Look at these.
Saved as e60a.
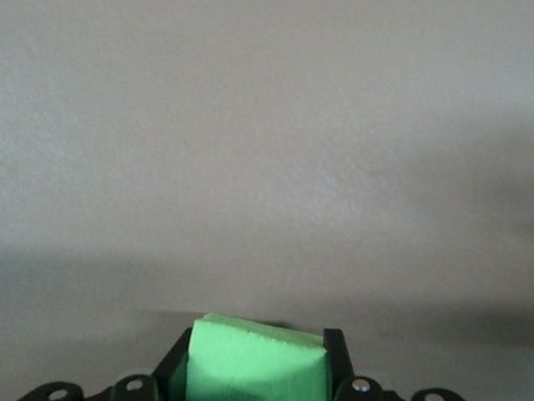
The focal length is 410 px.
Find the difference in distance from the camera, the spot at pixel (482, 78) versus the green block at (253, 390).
Roughly 3.2 inches

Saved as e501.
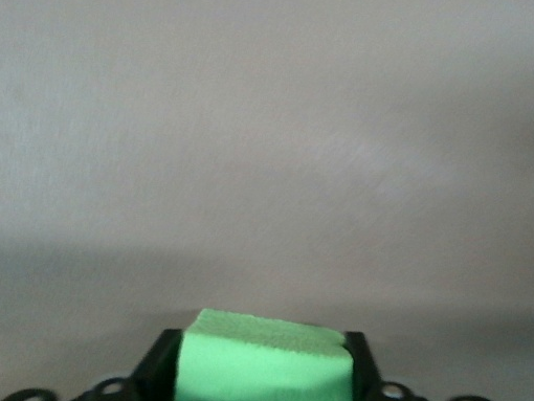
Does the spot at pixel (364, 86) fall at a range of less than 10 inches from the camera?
Yes

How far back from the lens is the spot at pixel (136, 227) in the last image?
Roughly 7.1 inches

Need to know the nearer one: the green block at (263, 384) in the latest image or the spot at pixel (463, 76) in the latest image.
The green block at (263, 384) in the latest image

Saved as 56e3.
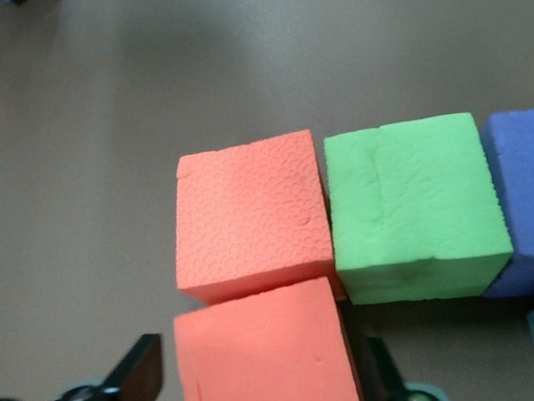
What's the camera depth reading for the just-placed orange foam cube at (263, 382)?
Roughly 5.2 inches

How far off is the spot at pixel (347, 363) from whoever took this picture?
Roughly 5.0 inches

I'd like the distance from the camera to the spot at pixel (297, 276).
Roughly 6.0 inches

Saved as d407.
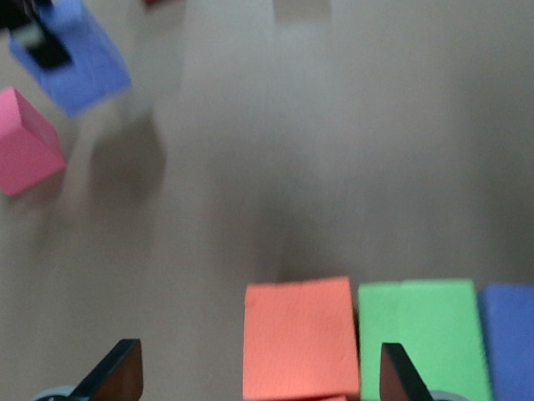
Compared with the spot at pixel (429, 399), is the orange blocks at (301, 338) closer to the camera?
No

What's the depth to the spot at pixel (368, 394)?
Roughly 7.6 inches

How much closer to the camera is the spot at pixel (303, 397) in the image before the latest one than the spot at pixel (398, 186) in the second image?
2.3 inches

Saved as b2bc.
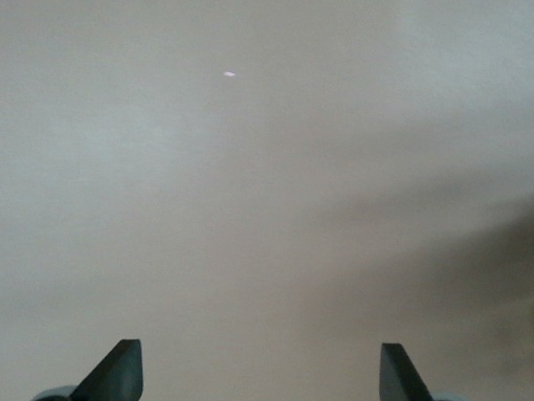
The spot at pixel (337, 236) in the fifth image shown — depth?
Roughly 21.6 inches

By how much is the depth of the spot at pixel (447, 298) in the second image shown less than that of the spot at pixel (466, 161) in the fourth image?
4.9 inches

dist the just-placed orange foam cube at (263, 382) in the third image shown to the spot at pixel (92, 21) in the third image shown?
Roughly 13.2 inches

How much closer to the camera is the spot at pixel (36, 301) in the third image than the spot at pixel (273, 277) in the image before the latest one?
2.4 inches

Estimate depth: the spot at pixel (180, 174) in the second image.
Roughly 7.1 inches

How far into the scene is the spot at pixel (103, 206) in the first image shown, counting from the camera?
Roughly 7.4 inches

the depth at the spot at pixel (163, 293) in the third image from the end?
Roughly 8.7 inches

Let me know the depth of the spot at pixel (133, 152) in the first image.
Roughly 7.6 inches

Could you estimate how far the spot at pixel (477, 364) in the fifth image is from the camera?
Roughly 22.7 inches

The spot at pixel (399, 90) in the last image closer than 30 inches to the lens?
Yes

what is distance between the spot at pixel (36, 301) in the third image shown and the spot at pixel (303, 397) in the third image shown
Roughly 7.2 inches

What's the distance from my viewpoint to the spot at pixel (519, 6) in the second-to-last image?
Roughly 14.8 inches

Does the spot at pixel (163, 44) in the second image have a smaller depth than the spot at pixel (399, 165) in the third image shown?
No

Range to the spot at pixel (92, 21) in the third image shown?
Roughly 13.7 inches

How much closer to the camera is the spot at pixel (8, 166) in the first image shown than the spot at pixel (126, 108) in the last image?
13.3 inches

